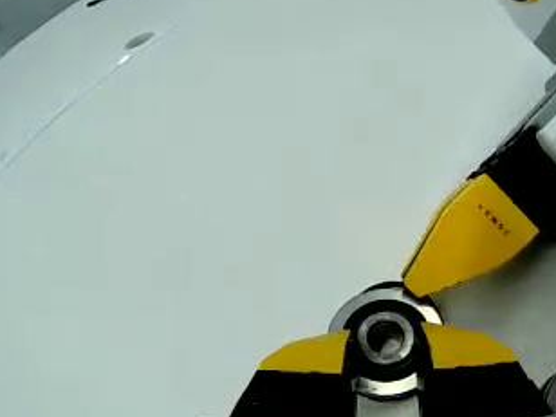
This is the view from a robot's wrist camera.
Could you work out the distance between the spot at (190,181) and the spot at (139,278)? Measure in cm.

6.8 cm

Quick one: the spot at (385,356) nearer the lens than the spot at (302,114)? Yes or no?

Yes

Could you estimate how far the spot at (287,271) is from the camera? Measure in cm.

17.4 cm

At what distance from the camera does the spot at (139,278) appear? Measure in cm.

19.4 cm

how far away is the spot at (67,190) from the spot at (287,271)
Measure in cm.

19.2 cm

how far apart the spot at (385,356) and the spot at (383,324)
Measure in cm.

1.2 cm

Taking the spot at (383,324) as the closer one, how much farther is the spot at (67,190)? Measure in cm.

13.5 cm

